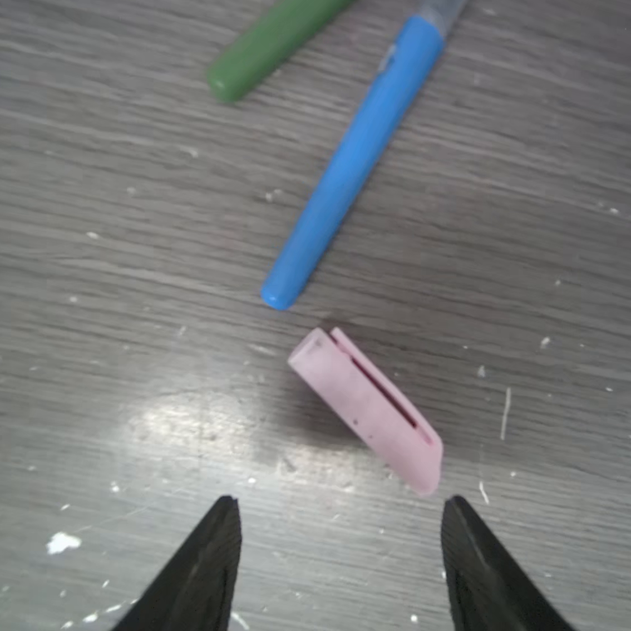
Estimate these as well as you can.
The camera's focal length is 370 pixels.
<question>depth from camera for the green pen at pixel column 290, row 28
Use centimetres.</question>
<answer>10.0</answer>
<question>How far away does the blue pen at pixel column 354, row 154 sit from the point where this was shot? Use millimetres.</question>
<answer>101</answer>
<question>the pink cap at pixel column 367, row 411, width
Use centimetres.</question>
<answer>1.9</answer>
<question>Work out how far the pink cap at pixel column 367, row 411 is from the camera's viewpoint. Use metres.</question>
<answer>0.119</answer>
